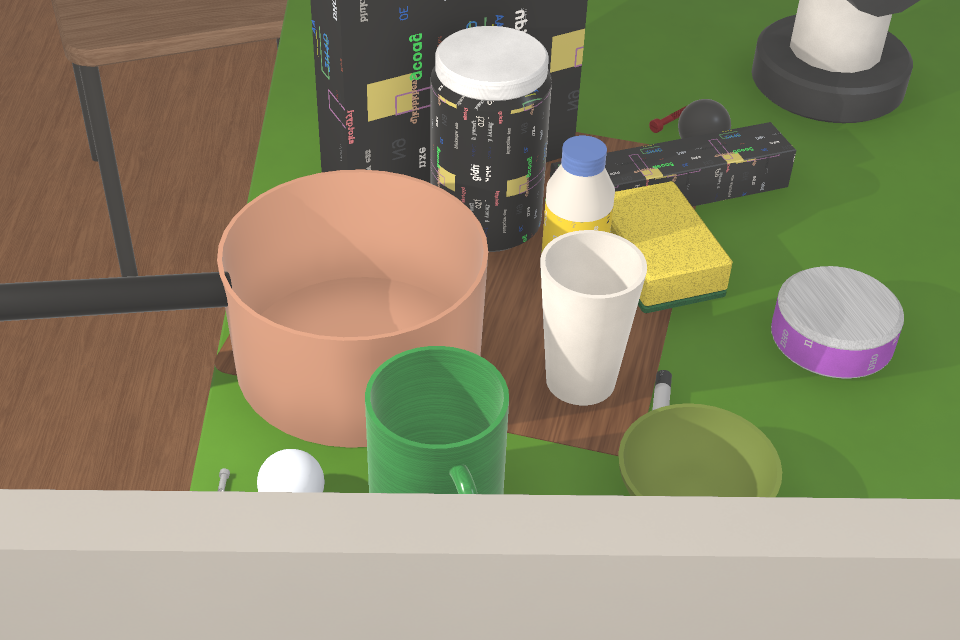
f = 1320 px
How far off is the surface at <109, 237> from whoever took this picture? Answer: 93.7 in
From the jar located at <492, 128>, how far is the can located at <837, 322>? Answer: 10.5 in
Tell me the distance from the viewpoint to the jar located at <492, 128>. Answer: 35.5 in
Of the can located at <837, 322> and the surface at <25, 92>, which has the smaller depth? Answer: the can located at <837, 322>
